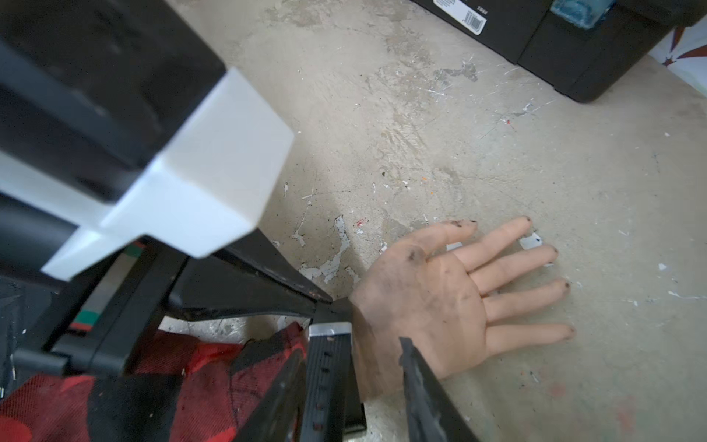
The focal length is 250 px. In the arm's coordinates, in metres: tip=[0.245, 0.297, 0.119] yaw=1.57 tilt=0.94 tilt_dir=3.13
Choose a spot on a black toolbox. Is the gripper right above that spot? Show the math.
Black toolbox: pixel (580, 57)
Spot straight below the gripper: (351, 361)
Gap right in the picture: about 0.247 m
Gap up in the picture: about 0.275 m
Picture right, in the arm's axes = (cos(yaw), sin(yaw)) = (cos(1.57), sin(1.57)) = (0.001, 1.000)
Picture up, in the arm's axes = (-sin(yaw), cos(yaw)) = (-1.000, 0.001)
Move = gap right * picture right + gap up * picture up = 0.247 * (0.001, 1.000) + 0.275 * (-1.000, 0.001) = (-0.275, 0.247) m
New position = tip + move = (0.245, 0.297) + (-0.275, 0.247) = (-0.030, 0.544) m
Length of the move = sqrt((-0.275)^2 + 0.247^2) = 0.370 m
Lined up (within 0.02 m)? 0.370 >= 0.02, so no
